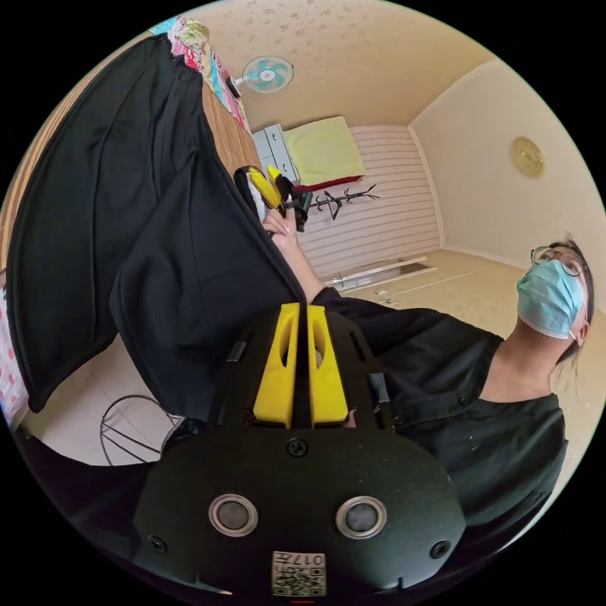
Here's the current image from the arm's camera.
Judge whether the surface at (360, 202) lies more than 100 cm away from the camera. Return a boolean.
True
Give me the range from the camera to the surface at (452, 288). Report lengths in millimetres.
Roughly 1565 mm.
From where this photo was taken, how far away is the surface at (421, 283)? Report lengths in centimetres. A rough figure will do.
Roughly 192 cm.
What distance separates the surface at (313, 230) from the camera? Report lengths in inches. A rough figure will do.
Roughly 113 in.
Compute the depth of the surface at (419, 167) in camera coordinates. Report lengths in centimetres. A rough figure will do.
Roughly 225 cm.
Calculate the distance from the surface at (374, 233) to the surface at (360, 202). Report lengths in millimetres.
Roughly 599 mm.
